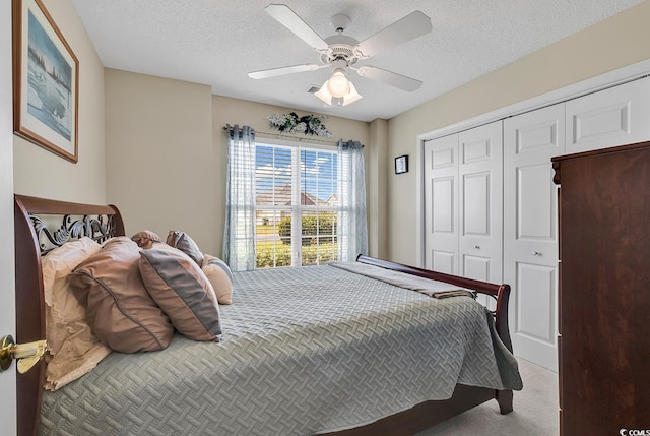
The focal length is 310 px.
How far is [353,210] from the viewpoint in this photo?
4.35m

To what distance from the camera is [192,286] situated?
1260 mm

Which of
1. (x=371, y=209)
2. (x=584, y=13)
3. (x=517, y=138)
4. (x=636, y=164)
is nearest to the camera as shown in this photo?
(x=636, y=164)

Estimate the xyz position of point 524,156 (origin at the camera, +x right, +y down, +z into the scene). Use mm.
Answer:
(1777, -552, 2754)

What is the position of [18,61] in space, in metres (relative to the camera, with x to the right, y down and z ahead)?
(-1.30, -0.66, 1.31)

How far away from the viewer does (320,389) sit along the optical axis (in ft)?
4.25

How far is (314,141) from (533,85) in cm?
244

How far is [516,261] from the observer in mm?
2832

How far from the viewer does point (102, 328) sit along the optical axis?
108cm

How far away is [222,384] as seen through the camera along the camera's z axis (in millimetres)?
1132

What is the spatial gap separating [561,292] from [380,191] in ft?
10.2

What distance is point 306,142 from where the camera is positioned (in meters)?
4.08

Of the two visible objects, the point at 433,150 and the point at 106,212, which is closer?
the point at 106,212

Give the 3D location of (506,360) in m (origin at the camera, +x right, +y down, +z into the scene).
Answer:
(1.03, 0.81, 1.76)

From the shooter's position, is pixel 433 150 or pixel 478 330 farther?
pixel 433 150

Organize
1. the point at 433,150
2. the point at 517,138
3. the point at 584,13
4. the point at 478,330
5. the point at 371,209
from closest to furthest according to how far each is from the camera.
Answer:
the point at 478,330 → the point at 584,13 → the point at 517,138 → the point at 433,150 → the point at 371,209

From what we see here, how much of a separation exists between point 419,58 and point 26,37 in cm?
258

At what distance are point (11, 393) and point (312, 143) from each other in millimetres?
3779

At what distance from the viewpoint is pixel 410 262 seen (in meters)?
4.03

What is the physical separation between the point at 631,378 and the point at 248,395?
142cm

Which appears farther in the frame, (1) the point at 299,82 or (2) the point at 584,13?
(1) the point at 299,82

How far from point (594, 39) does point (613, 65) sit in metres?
0.26

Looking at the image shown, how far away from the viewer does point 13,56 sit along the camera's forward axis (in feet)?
4.25
